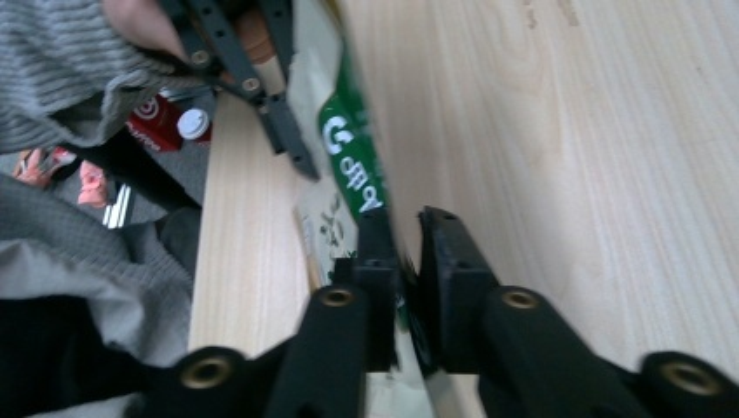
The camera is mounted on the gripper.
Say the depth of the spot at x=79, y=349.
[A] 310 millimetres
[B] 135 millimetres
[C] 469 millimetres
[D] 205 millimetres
A
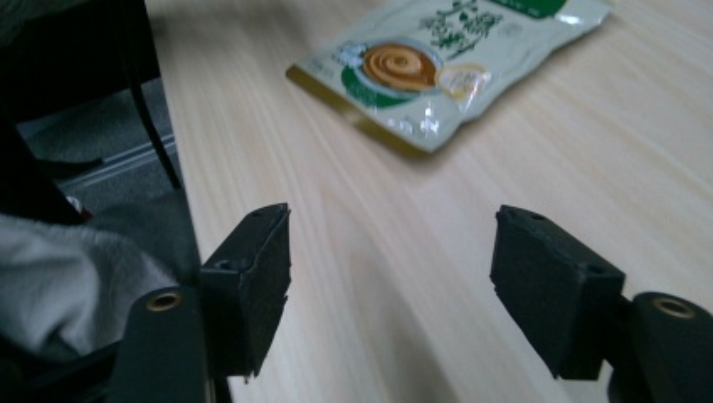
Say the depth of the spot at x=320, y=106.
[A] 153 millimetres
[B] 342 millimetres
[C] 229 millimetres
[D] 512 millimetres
C
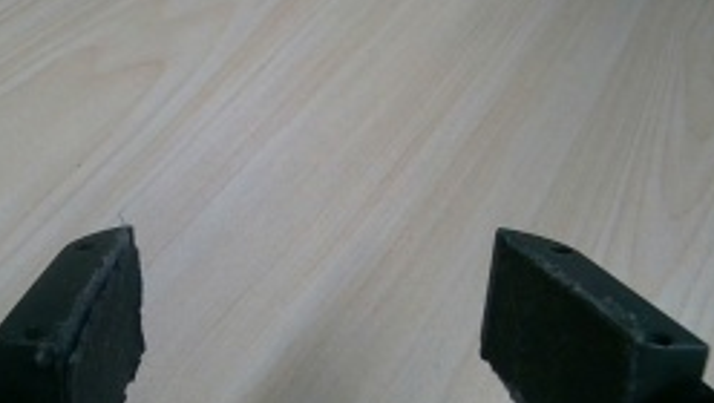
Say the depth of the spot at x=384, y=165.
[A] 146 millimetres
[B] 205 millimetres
B
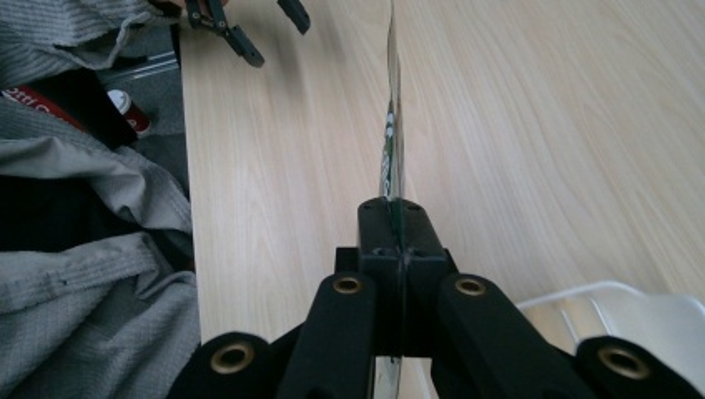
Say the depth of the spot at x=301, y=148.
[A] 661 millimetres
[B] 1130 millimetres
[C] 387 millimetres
C
